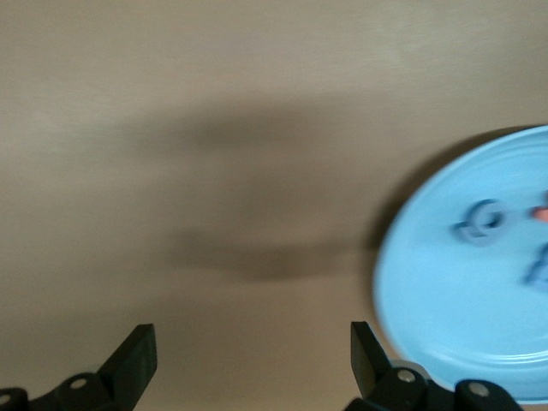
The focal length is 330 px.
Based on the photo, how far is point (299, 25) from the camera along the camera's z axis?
7.82 inches

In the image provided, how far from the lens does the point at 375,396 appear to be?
0.306 ft

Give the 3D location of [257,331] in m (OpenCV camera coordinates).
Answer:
(-0.015, 0.104, 0.275)

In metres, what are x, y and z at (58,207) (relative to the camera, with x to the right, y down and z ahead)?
(-0.172, 0.001, 0.260)

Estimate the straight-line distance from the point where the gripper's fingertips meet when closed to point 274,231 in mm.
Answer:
91

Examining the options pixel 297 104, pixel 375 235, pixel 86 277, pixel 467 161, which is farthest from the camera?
pixel 86 277

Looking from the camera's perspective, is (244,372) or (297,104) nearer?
(297,104)

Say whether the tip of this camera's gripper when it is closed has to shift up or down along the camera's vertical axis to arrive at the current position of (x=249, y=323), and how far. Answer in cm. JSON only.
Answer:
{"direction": "down", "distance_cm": 3.6}

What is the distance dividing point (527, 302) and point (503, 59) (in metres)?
0.164

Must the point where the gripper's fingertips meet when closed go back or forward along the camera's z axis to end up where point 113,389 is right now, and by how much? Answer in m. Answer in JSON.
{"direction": "back", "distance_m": 0.052}

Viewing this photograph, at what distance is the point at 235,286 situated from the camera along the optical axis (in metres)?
0.263

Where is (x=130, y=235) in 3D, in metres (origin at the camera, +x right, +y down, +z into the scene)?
(-0.114, 0.022, 0.260)

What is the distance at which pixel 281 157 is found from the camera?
22.6 centimetres

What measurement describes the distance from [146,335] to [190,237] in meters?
0.120

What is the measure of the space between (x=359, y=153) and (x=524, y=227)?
118 mm

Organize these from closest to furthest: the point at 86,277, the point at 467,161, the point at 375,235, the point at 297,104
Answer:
1. the point at 467,161
2. the point at 297,104
3. the point at 375,235
4. the point at 86,277

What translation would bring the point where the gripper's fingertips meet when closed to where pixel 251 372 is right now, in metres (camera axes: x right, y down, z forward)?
(-0.011, 0.085, 0.126)

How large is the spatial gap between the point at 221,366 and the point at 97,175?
0.627ft

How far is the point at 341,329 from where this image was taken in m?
0.264

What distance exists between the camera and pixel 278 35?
0.202 meters

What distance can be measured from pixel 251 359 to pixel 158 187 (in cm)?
16.4

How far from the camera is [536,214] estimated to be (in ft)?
0.681

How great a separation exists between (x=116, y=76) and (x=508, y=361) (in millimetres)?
346

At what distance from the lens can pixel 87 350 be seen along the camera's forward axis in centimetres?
30.6

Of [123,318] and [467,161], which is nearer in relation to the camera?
[467,161]

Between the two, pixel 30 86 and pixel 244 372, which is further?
pixel 244 372

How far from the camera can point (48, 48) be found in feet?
0.725
